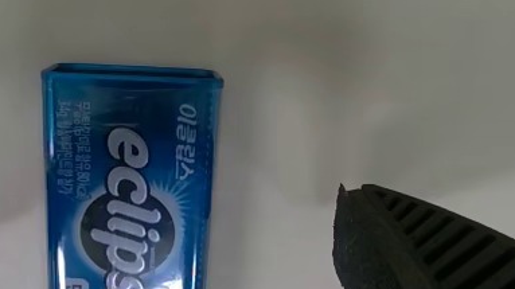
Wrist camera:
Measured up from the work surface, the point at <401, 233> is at 5.1 centimetres.
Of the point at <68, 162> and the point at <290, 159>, the point at <290, 159> is lower.
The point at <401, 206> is 4.2 centimetres above the work surface.
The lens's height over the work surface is 13.6 centimetres.
